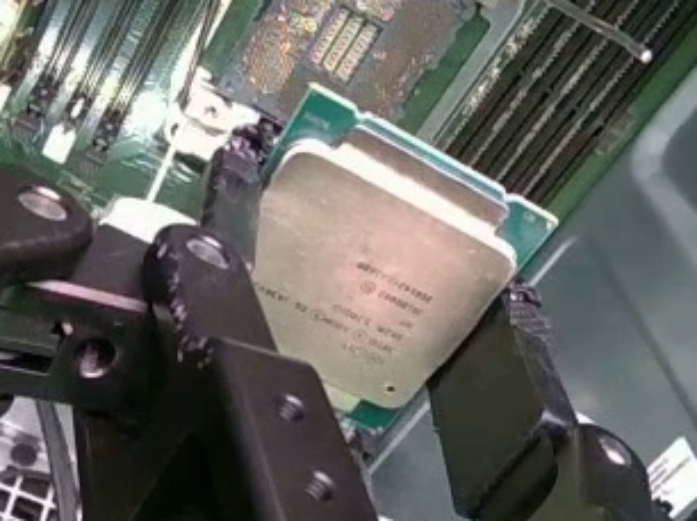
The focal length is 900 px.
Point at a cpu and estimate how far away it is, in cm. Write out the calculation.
Pixel: (376, 292)
Edge pixels: (258, 199), (470, 328)
Size in the image = sqrt((470 - 258)^2 + (328 - 199)^2) = 248 px
Physical size: about 4.2 cm
Depth = focal length * physical size / size in the image = 900 * 4.2 / 248 = 15.2 cm
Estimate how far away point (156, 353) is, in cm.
10.6
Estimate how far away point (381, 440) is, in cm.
33.6
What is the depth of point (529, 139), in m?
0.271
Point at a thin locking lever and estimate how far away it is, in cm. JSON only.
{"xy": [591, 21], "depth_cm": 25.1}
